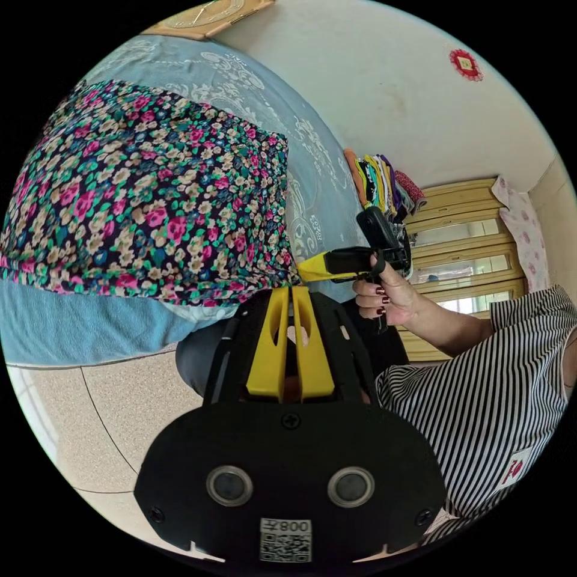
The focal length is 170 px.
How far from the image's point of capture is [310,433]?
0.043 meters

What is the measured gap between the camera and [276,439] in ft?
0.135

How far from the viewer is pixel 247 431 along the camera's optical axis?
43 mm

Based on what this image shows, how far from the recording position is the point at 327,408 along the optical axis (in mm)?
50

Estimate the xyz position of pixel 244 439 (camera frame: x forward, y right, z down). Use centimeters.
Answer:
(4.1, -1.5, 4.6)

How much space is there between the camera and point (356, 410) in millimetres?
49

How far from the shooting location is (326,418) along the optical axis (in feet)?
0.154

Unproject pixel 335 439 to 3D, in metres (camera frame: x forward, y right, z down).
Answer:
(0.041, 0.014, 0.046)

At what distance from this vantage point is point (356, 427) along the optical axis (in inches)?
1.71

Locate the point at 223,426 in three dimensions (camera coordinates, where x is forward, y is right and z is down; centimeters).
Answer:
(4.3, -2.3, 4.4)

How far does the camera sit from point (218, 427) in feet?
0.141

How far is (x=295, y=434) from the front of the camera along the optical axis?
4.3 cm
